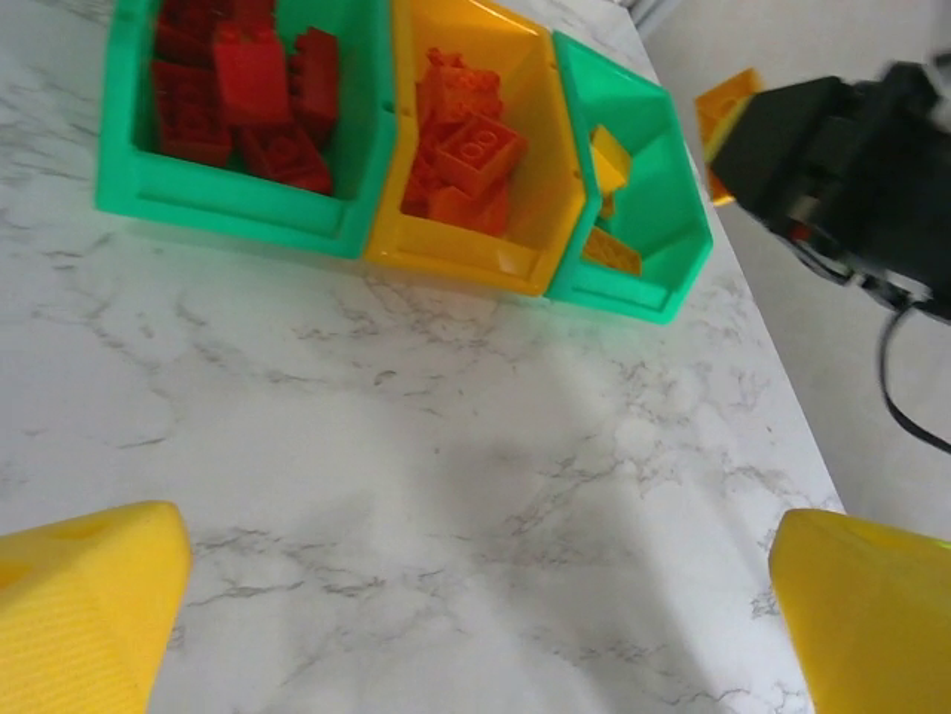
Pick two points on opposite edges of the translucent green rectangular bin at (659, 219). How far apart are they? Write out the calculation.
Actual span ≈ 18.4 cm
Opposite edges: (628, 315), (634, 74)
Apparent span = √((634 − 628)² + (315 − 74)²) = 241 px
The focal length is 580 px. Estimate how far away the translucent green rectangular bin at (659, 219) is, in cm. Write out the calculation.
Depth = focal length × actual span ÷ apparent span = 580 × 18.4 ÷ 241 = 44.3 cm
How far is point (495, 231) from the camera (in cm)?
38.5
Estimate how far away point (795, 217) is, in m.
0.22
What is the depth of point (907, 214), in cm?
20.6
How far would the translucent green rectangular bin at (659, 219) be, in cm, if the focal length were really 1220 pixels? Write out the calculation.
Depth = focal length × actual span ÷ apparent span = 1220 × 18.4 ÷ 241 = 93.1 cm
